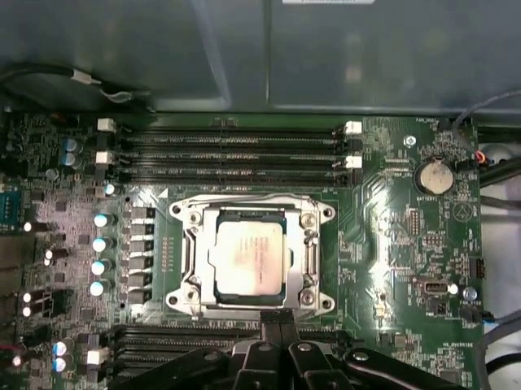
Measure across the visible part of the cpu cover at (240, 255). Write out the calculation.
Physical size ≈ 8.3 cm
Edges: (182, 256), (319, 254)
Size in the image = √((319 - 182)² + (256 - 254)²) = 137 px
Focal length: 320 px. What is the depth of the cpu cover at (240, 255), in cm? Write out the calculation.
Depth = focal length × physical size / size in the image = 320 × 8.3 / 137 = 19.4 cm
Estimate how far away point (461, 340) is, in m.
0.19
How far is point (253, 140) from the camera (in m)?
0.20
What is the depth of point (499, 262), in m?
0.21
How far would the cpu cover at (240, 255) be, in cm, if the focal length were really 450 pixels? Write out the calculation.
Depth = focal length × physical size / size in the image = 450 × 8.3 / 137 = 27.3 cm
